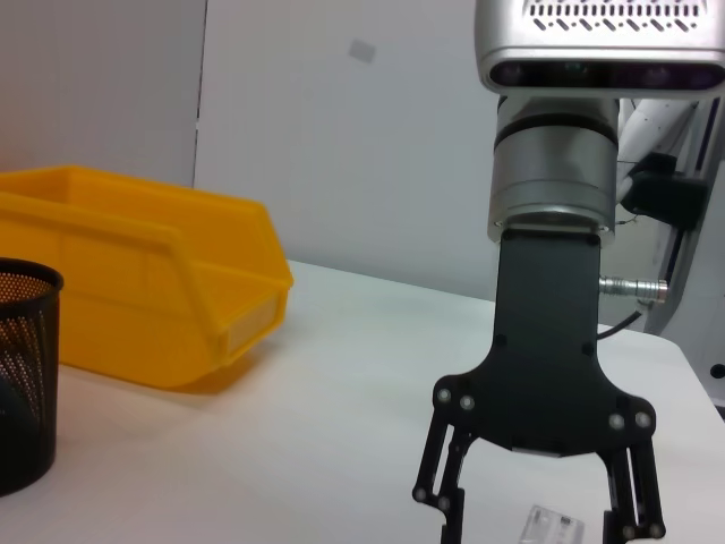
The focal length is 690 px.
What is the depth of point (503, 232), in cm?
26.8
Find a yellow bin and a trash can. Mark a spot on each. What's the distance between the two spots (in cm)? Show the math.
Yellow bin: pixel (177, 274), depth ≈ 44.7 cm
Trash can: pixel (31, 286), depth ≈ 39.0 cm
Gap in the image plane ≈ 6.7 cm
Depth gap = 44.7 - 39.0 = 5.7 cm
Distance = sqrt(gap in the image plane^2 + depth gap^2) = sqrt(6.7^2 + 5.7^2) = 8.8 cm
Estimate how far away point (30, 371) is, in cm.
35.0
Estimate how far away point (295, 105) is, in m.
0.856
